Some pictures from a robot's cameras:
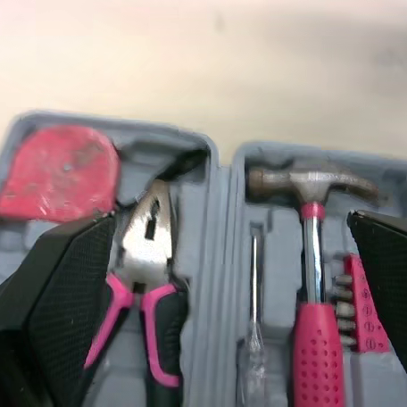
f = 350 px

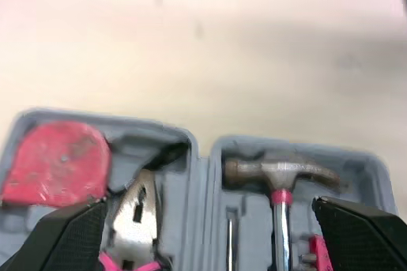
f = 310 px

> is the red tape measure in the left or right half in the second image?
left
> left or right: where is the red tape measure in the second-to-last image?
left
